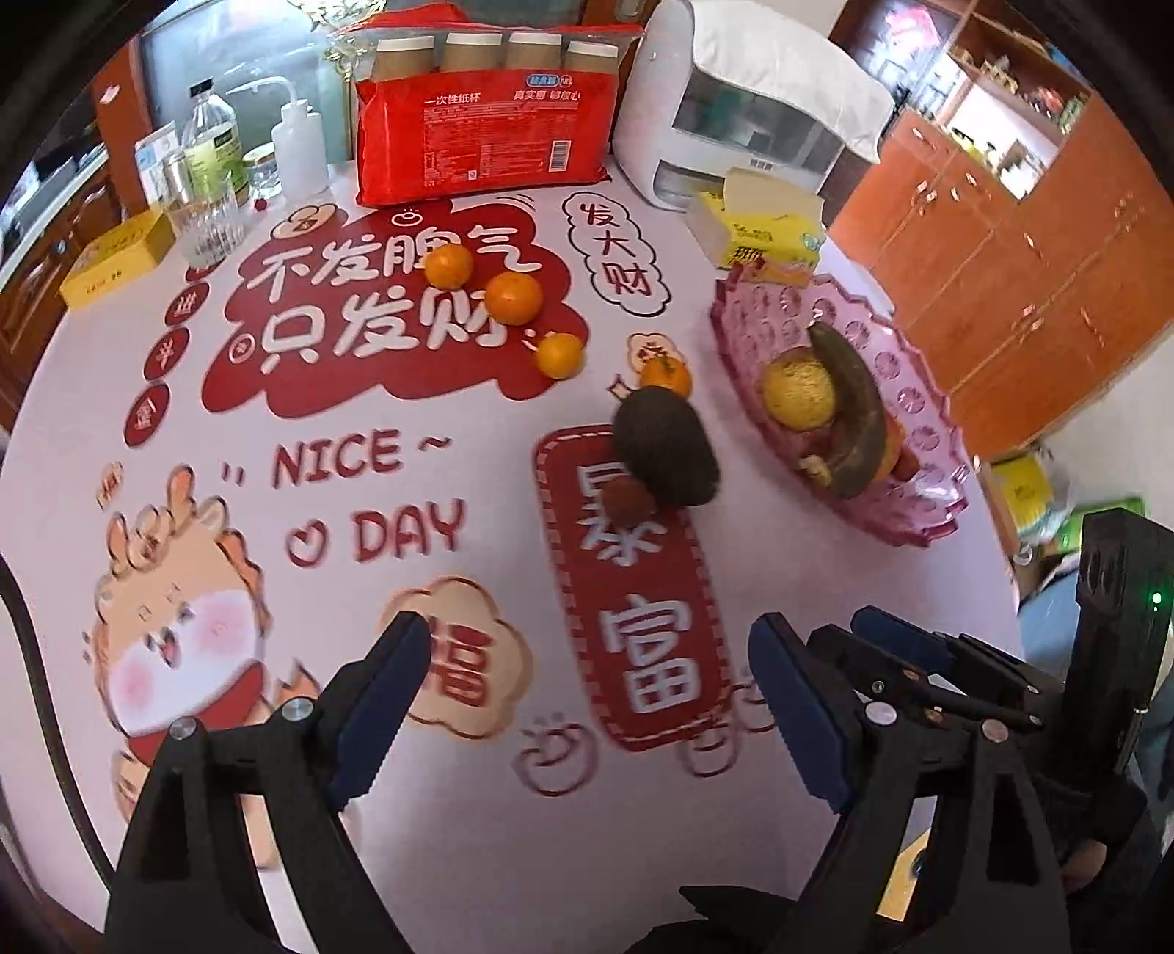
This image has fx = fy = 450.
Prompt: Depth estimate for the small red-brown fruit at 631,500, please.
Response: 0.268 meters

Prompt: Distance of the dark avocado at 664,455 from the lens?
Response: 0.262 meters

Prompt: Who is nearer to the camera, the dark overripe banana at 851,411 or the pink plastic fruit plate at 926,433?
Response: The dark overripe banana

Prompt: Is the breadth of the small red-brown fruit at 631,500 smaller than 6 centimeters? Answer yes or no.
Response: Yes

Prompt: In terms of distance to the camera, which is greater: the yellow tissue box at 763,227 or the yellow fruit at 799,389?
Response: The yellow tissue box

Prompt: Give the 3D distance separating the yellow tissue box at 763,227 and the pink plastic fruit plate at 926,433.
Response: 0.273 meters

